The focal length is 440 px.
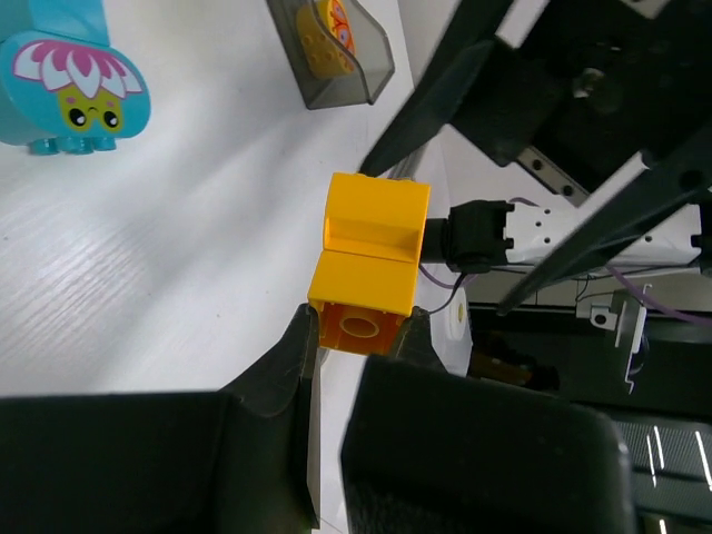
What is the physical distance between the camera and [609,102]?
0.608ft

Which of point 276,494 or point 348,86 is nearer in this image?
point 276,494

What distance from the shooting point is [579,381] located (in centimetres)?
353.0

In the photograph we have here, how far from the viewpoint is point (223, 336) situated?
0.299 m

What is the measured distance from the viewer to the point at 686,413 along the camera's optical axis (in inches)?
133.14

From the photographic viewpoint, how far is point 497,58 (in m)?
0.202

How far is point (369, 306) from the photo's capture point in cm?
13.0

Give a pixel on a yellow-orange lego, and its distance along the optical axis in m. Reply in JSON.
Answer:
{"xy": [319, 36], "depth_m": 0.366}

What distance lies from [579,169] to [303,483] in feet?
0.657

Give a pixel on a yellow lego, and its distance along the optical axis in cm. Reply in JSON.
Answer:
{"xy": [371, 261], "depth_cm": 13.8}

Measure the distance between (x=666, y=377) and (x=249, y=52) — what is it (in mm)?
3950

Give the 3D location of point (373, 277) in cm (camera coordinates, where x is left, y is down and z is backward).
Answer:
(-0.5, 0.2, -13.5)

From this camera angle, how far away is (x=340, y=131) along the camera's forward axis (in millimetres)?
460

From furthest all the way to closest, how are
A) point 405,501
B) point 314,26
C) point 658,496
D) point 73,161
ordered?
point 658,496 > point 314,26 > point 73,161 > point 405,501

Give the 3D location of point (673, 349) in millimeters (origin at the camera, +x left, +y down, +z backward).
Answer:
(-2328, 578, -3168)

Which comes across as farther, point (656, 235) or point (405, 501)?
point (656, 235)

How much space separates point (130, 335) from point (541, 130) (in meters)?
0.236

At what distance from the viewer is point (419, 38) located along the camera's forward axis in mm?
698

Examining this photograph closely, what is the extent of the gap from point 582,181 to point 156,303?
0.236m
